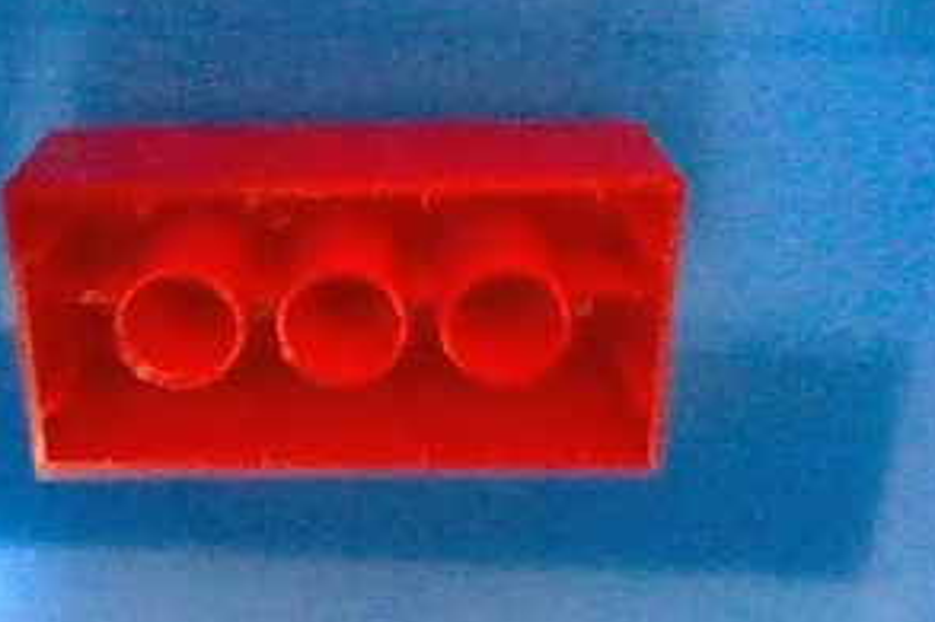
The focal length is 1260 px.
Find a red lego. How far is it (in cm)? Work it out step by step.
Location: (422, 295)
Edges: (18, 301), (675, 295)
Size in the image = sqrt((675 - 18)**2 + (301 - 295)**2) = 657 px
Physical size ~ 6.5 cm
Depth = focal length * physical size / size in the image = 1260 * 6.5 / 657 = 12.5 cm
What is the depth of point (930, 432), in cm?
14.7
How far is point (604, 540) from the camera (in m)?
0.16
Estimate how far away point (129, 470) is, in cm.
12.6
